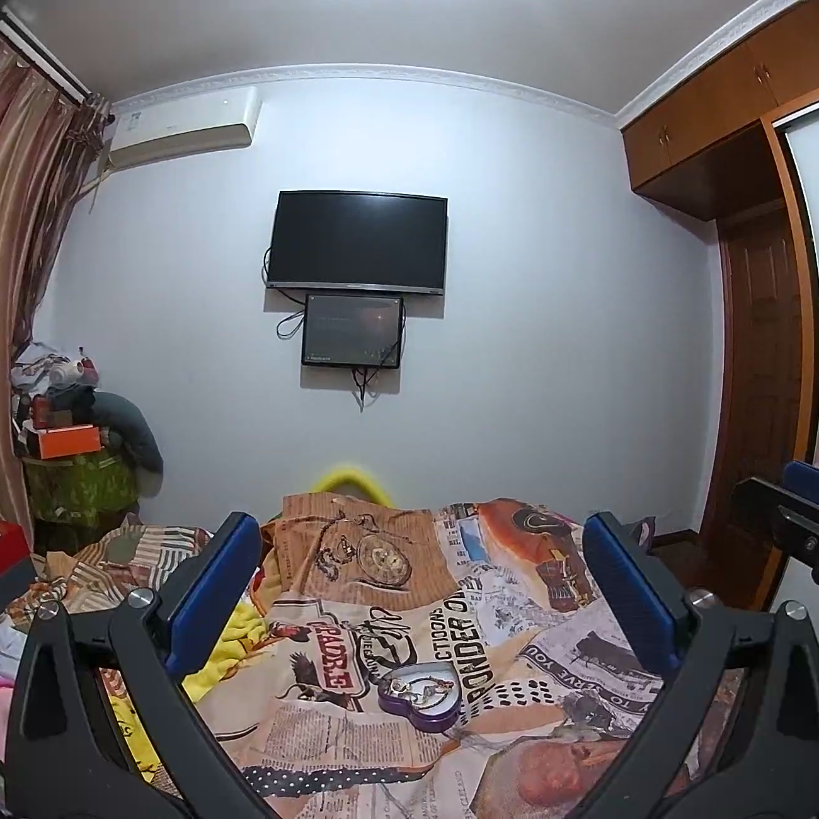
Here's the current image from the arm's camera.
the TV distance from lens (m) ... 1.484
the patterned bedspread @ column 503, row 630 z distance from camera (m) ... 0.510
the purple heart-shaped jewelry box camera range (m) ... 0.371
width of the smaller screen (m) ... 0.406
